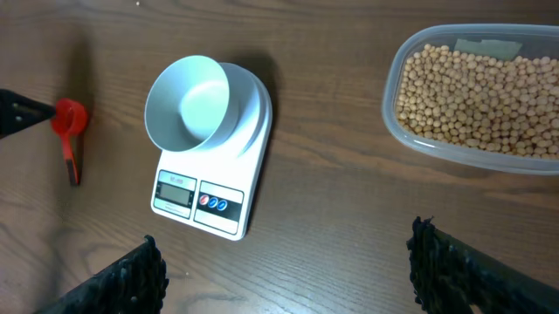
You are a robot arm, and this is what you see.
(1) Which side of the fingers is the white scale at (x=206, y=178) on, and how far over?
Solution: 9.4 cm left, roughly.
